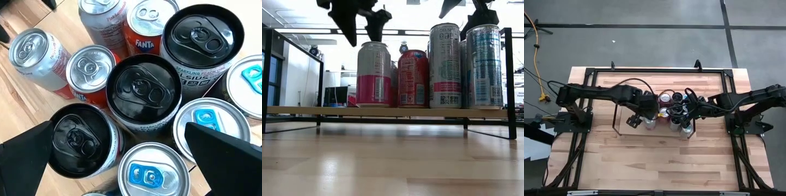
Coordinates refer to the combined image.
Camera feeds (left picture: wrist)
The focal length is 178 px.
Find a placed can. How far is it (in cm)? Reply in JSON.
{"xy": [32, 54], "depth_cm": 20.9}
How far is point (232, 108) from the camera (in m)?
0.132
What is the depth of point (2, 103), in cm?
40.8
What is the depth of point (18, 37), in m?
0.223
